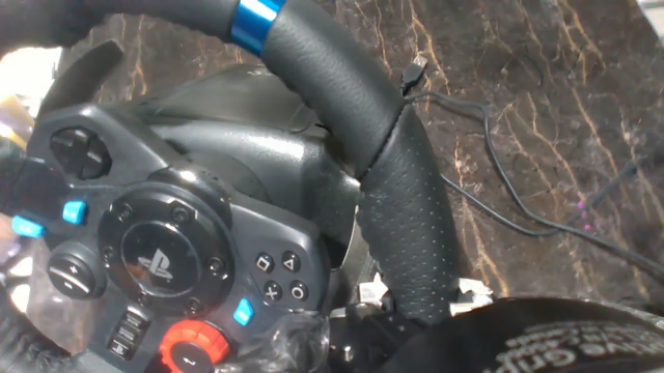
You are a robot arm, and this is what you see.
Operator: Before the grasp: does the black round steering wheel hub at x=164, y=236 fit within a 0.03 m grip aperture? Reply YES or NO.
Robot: NO.
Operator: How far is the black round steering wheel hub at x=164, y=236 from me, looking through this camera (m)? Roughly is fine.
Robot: Around 0.20 m.
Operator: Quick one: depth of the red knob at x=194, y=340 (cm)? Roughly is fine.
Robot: The camera is 22 cm from the red knob at x=194, y=340.
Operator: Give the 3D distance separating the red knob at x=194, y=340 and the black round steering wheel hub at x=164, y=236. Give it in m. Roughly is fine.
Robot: approx 0.05 m
